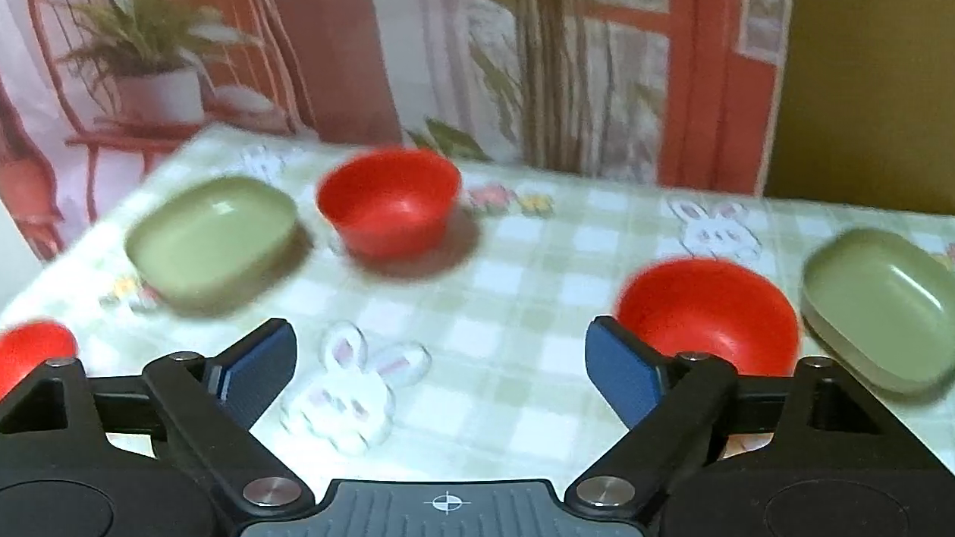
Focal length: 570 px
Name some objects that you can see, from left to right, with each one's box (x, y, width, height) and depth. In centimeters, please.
- green bowl: [125, 175, 173, 138]; 48.0 cm
- red bowl: [316, 148, 145, 113]; 50.9 cm
- red bowl: [615, 259, 184, 116]; 34.6 cm

